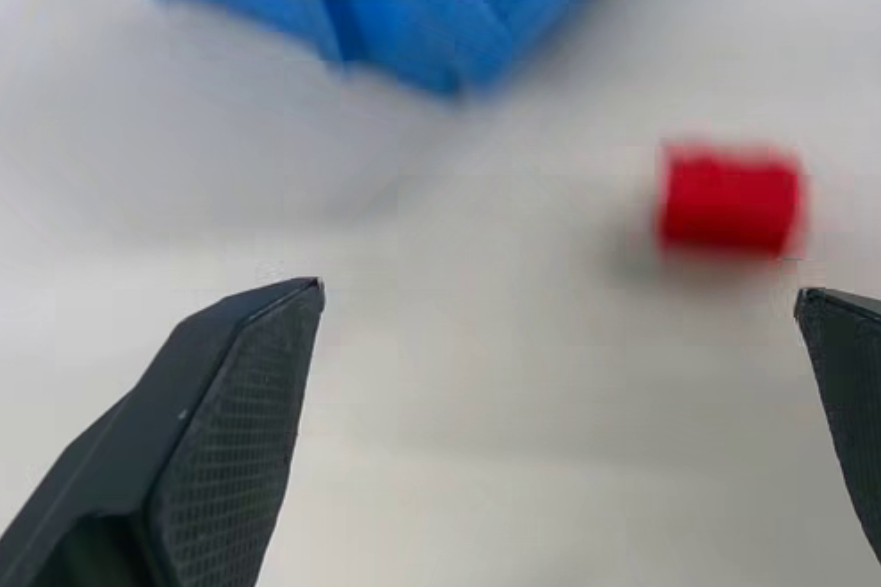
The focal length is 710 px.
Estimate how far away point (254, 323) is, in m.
0.077
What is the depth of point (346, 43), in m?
0.193
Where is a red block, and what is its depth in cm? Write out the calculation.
Pixel: (730, 198)
Edge pixels: (659, 198), (807, 205)
Size in pixels = √((807 − 659)² + (205 − 198)²) = 148 px
Physical size ≈ 3.2 cm
Depth = focal length × physical size / size in pixels = 710 × 3.2 / 148 = 15.4 cm
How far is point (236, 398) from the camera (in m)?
0.070
